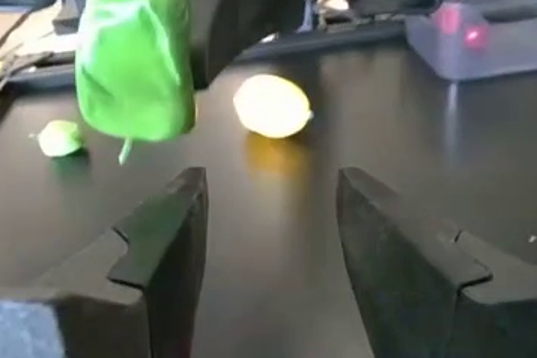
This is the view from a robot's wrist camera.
If the wrist camera were rolled a half turn about its viewing axis before the shot, which side of the lemon seen at (271, 104) would the green pepper seen at (134, 83) appear on, right or left?
[A] left [B] right
[B] right

True or false: the green pepper seen at (134, 83) is not smaller than the lemon seen at (271, 104) in real life?
[A] false [B] true
[A] false

After swapping the positions of the green pepper seen at (134, 83) and the lemon seen at (271, 104) in an editor, which side of the lemon seen at (271, 104) is the green pepper seen at (134, 83) on, right or left?
[A] right [B] left
[A] right

If only a small saucer is free to put one down on, which would fit on it more easily, the lemon seen at (271, 104) or the green pepper seen at (134, 83)?
[A] the green pepper [B] the lemon
[A] the green pepper

